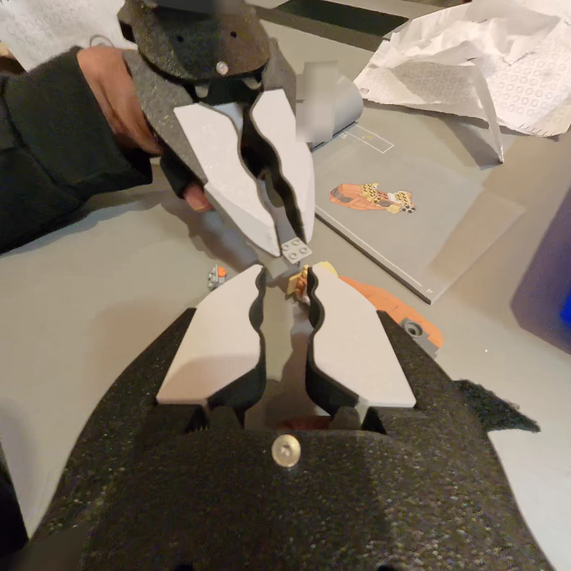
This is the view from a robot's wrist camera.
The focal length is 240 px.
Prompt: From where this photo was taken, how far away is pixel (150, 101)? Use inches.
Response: 4.7 inches

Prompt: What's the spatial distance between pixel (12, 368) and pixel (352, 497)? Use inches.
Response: 9.8 inches

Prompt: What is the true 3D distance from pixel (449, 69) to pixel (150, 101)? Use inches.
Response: 11.5 inches

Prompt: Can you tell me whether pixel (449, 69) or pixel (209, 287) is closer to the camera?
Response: Pixel (209, 287)

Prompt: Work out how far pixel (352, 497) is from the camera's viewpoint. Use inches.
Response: 1.7 inches

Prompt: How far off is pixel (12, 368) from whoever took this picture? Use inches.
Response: 6.9 inches

